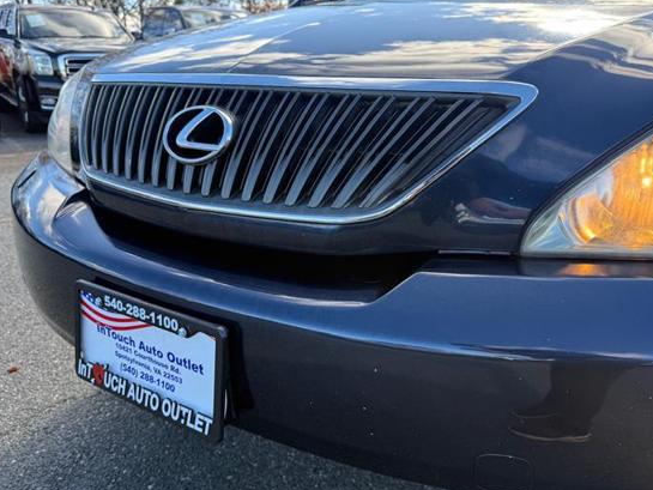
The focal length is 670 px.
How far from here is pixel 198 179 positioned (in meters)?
1.47

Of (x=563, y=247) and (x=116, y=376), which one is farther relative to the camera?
(x=116, y=376)

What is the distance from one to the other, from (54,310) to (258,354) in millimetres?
723

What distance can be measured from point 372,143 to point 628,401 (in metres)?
0.63

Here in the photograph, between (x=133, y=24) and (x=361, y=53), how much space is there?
22.3 metres

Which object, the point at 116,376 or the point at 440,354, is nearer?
the point at 440,354

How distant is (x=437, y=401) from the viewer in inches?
42.8

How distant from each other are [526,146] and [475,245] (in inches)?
7.5

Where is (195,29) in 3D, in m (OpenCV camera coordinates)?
(-0.44, -0.73, 2.25)

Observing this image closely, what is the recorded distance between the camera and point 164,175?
1.55 meters

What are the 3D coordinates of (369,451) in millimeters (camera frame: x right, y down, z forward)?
(79, 375, 1210)

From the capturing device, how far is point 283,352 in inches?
47.2

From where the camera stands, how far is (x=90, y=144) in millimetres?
1788

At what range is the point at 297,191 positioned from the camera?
1326 millimetres

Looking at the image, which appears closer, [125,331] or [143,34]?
[125,331]

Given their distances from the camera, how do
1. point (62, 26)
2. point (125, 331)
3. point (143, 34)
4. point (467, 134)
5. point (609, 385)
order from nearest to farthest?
point (609, 385)
point (467, 134)
point (125, 331)
point (62, 26)
point (143, 34)

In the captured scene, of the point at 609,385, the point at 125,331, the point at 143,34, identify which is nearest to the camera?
the point at 609,385

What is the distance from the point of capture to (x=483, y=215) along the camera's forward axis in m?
1.15

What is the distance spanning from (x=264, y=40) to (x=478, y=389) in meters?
1.08

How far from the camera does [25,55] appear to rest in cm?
793

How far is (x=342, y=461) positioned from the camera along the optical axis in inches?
50.8

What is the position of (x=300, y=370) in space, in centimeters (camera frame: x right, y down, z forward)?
(-5, 23, 119)

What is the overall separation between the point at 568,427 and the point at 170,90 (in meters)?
1.15
